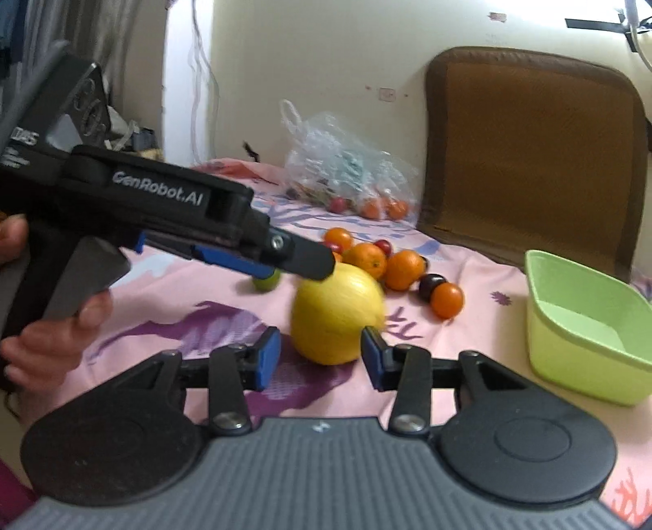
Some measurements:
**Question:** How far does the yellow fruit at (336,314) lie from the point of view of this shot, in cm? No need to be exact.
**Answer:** 16 centimetres.

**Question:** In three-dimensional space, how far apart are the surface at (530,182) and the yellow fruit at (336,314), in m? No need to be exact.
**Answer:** 0.40 metres.

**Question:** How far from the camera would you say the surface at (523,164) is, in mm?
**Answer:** 362 millimetres.

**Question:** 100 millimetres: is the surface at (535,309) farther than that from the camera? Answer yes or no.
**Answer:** Yes.

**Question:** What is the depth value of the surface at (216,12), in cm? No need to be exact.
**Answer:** 63 centimetres.

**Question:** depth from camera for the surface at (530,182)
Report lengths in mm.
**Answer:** 363 millimetres.

